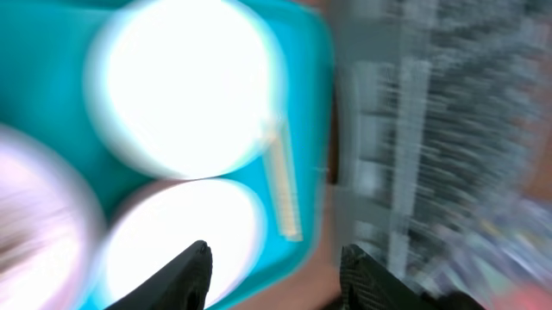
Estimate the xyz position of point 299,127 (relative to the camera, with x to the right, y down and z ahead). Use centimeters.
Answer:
(2.5, -3.1, 30.7)

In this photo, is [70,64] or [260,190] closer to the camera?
[70,64]

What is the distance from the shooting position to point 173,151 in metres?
0.182

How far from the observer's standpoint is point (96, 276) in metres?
0.219

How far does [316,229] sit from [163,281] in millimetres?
339

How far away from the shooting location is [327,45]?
282 millimetres

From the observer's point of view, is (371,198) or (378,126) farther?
(371,198)

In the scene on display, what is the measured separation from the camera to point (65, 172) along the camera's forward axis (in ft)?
0.621

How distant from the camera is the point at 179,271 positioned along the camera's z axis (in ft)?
0.227

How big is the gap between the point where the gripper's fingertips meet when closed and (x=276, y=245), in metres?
0.258

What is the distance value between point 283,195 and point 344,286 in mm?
231

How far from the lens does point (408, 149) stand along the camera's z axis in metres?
0.264

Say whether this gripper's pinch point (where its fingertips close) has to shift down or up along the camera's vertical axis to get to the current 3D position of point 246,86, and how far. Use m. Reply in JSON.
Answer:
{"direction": "up", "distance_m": 0.084}

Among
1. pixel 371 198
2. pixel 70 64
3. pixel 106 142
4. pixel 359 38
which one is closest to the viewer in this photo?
pixel 70 64

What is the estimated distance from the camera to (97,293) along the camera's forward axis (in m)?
0.224

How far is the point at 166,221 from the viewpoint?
19.1 centimetres

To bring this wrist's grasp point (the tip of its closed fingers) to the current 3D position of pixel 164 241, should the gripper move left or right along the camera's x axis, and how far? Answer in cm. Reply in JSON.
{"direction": "left", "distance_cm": 7.8}

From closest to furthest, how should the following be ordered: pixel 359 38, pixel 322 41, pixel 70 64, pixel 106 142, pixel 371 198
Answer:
pixel 70 64
pixel 106 142
pixel 359 38
pixel 322 41
pixel 371 198

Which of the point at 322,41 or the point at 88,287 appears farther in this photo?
the point at 322,41

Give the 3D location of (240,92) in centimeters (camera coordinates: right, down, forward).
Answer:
(-2.6, -4.6, 20.2)

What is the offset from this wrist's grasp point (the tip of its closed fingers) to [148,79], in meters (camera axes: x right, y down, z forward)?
(-0.074, -0.078, 0.068)

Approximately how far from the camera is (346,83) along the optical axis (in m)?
0.283

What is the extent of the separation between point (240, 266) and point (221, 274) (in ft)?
0.061

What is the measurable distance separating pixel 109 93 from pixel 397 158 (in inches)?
9.84

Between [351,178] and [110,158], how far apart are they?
0.244 metres

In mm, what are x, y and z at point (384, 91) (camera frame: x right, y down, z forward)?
(101, -61, 263)

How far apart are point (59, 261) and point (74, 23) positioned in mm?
160
